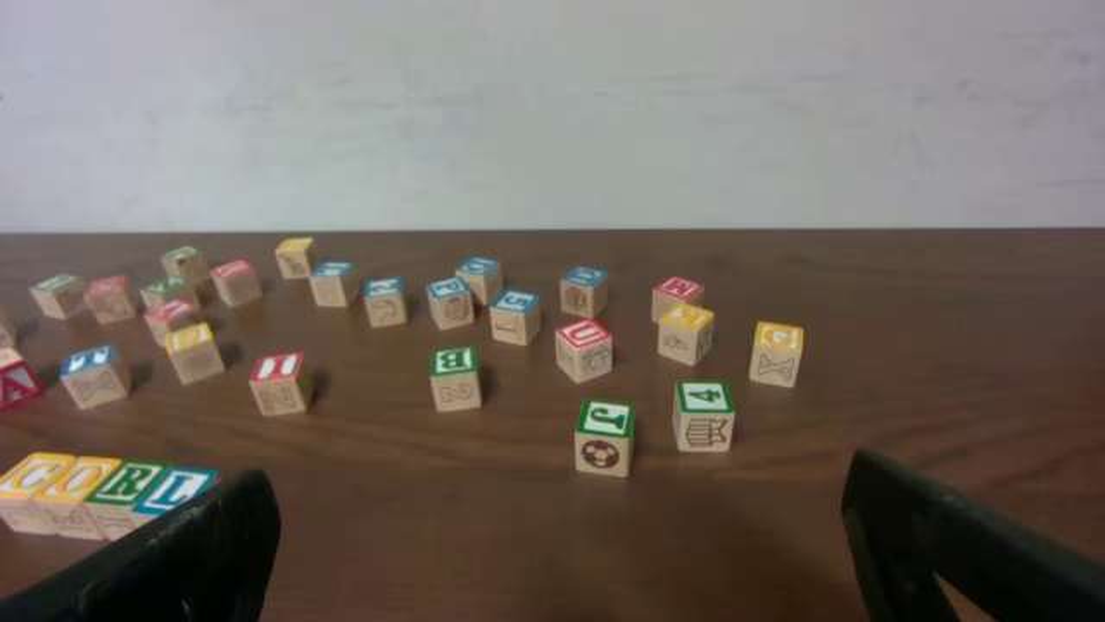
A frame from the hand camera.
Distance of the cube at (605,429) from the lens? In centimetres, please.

about 30.9cm

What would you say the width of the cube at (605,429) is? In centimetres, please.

about 3.1cm

